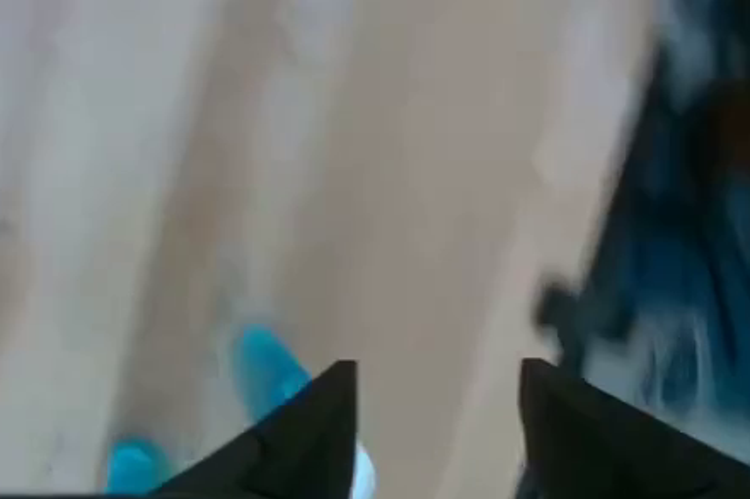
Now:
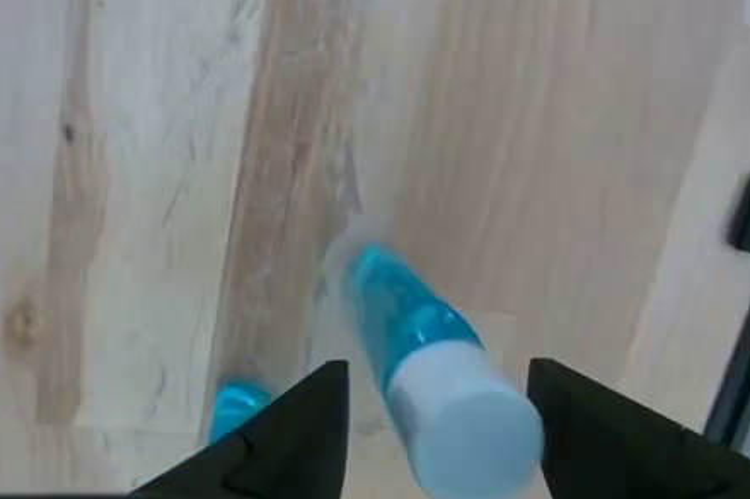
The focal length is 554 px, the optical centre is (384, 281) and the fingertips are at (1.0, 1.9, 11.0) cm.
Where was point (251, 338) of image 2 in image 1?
[147, 403]
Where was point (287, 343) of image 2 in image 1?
[179, 407]
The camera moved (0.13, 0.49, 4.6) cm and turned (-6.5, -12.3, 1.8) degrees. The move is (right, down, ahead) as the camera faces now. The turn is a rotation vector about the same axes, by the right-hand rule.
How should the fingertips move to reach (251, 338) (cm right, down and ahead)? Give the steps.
Same point in image 1: (147, 403)
Lens distortion: small
Corrected for the turn = (147, 403) rotated by (6.5, 12.3, -1.8) degrees = (283, 338)
Disparity in x = 283 - 251 = 32 px
Pixels from centre = 283 - 384 = -101 px
Depth = (focal length * move right - pixels from centre * move ahead) / disparity = (554 * 0.13 - (-101) * 4.6) / 32 = (72.02 - (-464.6)) / 32 = 536.62 / 32 = 16.8 cm
Right of the camera = (x - centre x) * depth / focal length = (251 - 384) * 16.8 / 554 = -4.0 cm
Down from the camera = (y - centre y) * depth / focal length = (338 - 281) * 16.8 / 554 = 1.7 cm
From the fingertips = (right, down, depth) - fingertips = (-4.0, 1.7, 16.8) - (1.0, 1.9, 11.0) = (-5.0, -0.2, 5.8) cm
Between the fingers? no
